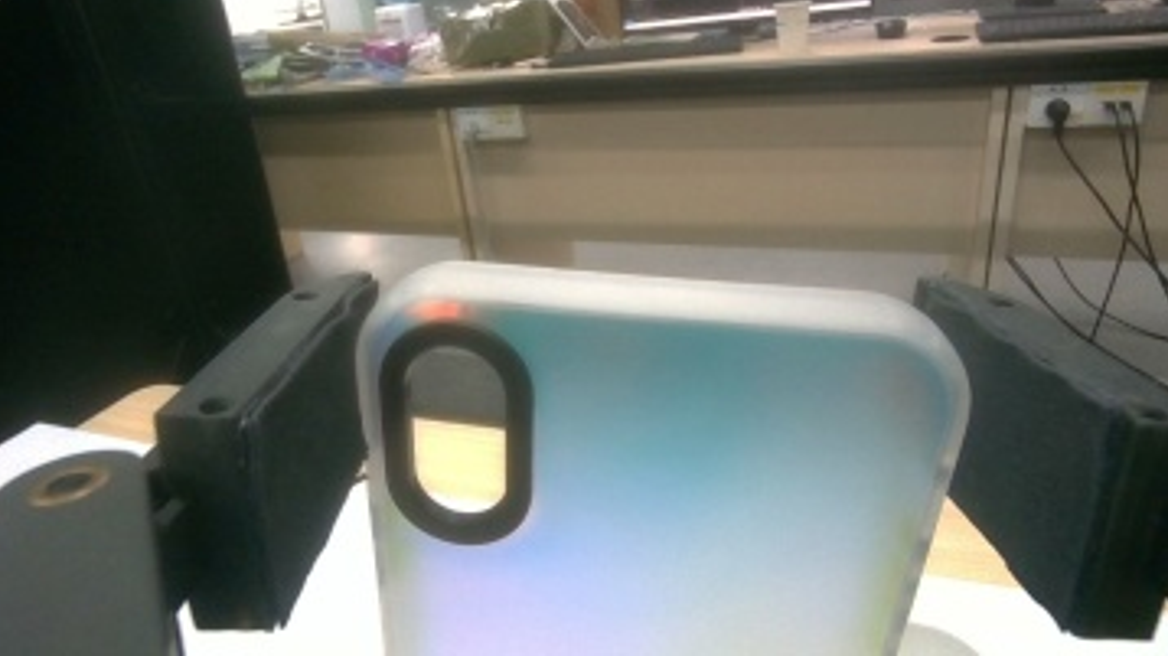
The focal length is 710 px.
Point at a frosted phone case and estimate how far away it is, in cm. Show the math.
Position in the image: (738, 416)
Opposite edges: (370, 460), (951, 460)
Span in pixels = 951 - 370 = 581 px
Physical span ≈ 6.6 cm
Distance from the camera = focal length · physical span / span in pixels = 710 · 6.6 / 581 = 8.1 cm
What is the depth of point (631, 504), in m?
0.083
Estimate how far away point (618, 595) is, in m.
0.087
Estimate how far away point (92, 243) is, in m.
1.394
